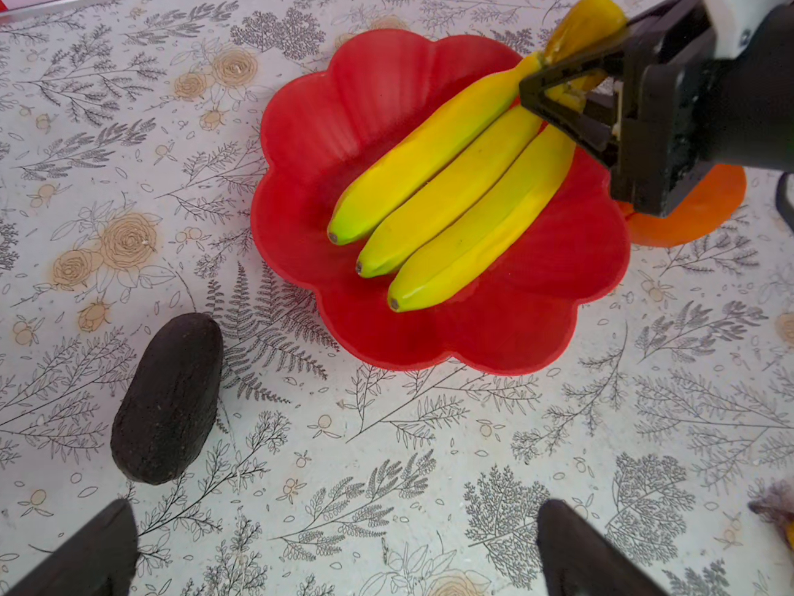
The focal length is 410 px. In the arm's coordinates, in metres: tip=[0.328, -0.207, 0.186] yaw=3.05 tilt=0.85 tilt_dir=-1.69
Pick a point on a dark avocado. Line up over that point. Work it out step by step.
Dark avocado: pixel (163, 423)
Spot straight below the gripper: (331, 480)
Offset right in the picture ~ -0.090 m
Offset up in the picture ~ 0.029 m
Picture right, in the arm's axes = (cos(yaw), sin(yaw)) = (cos(3.05), sin(3.05)) = (-0.996, 0.091)
Picture up, in the arm's axes = (-sin(yaw), cos(yaw)) = (-0.091, -0.996)
Move = offset right * picture right + offset up * picture up = -0.090 * (-0.996, 0.091) + 0.029 * (-0.091, -0.996) = (0.087, -0.037) m
New position = tip + move = (0.328, -0.207) + (0.087, -0.037) = (0.415, -0.244) m
Length of the move = sqrt(0.087**2 + (-0.037)**2) = 0.095 m
Lined up before the move (within 0.02 m)? 0.095 >= 0.02, so no
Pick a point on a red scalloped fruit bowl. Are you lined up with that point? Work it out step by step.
Red scalloped fruit bowl: pixel (339, 116)
Spot straight below the gripper: (331, 480)
Offset right in the picture ~ 0.004 m
Offset up in the picture ~ 0.233 m
Picture right, in the arm's axes = (cos(yaw), sin(yaw)) = (cos(3.05), sin(3.05)) = (-0.996, 0.091)
Picture up, in the arm's axes = (-sin(yaw), cos(yaw)) = (-0.091, -0.996)
Move = offset right * picture right + offset up * picture up = 0.004 * (-0.996, 0.091) + 0.233 * (-0.091, -0.996) = (-0.025, -0.232) m
New position = tip + move = (0.328, -0.207) + (-0.025, -0.232) = (0.303, -0.439) m
Length of the move = sqrt((-0.025)**2 + (-0.232)**2) = 0.233 m
Lined up (within 0.02 m)? 0.233 >= 0.02, so no
